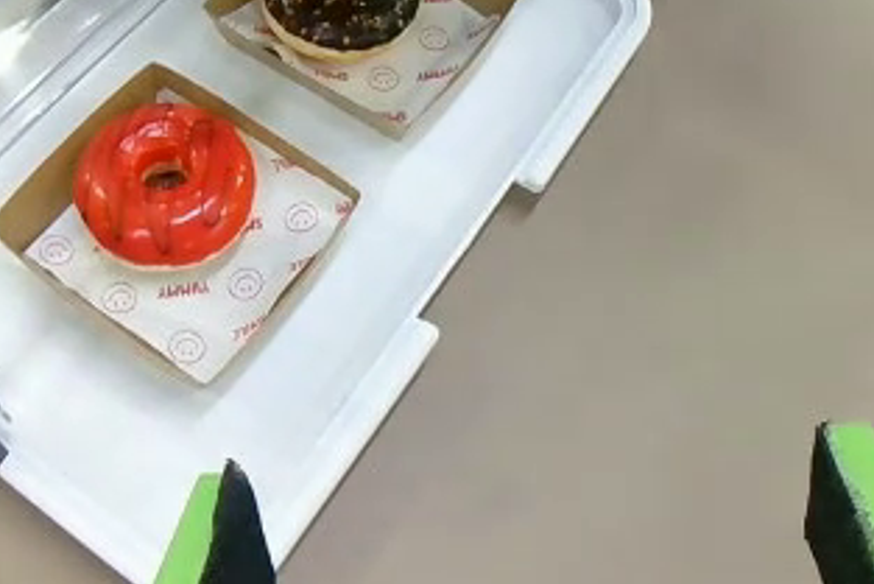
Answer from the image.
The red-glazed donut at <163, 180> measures 9 centimetres across.
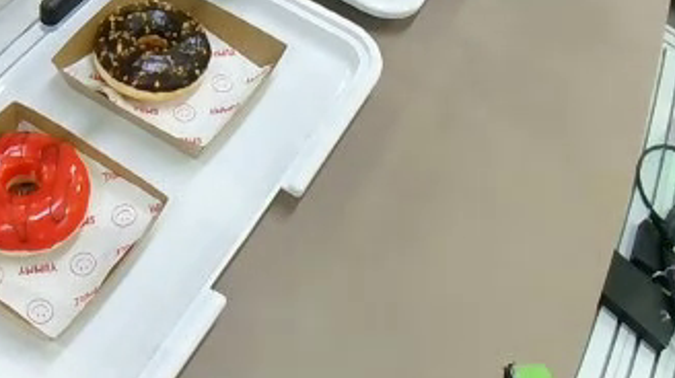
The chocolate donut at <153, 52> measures 9 centimetres across.
